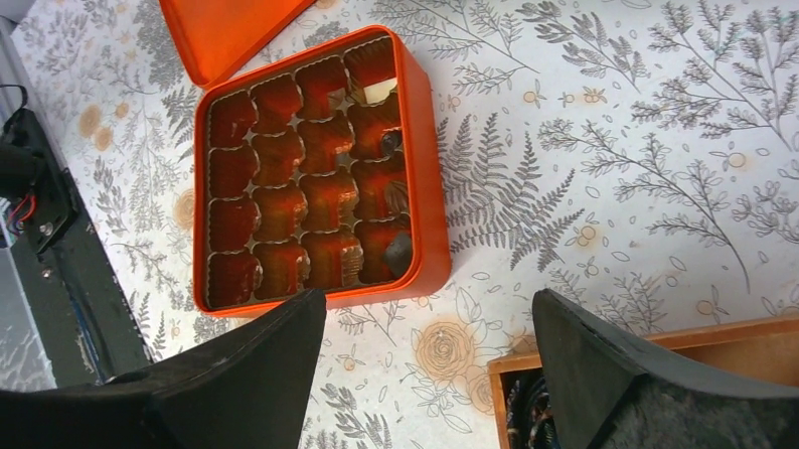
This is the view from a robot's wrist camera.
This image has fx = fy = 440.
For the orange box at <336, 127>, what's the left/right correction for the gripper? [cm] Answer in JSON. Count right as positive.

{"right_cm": -7.1}

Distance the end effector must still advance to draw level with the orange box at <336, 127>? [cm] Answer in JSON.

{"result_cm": 20.0}

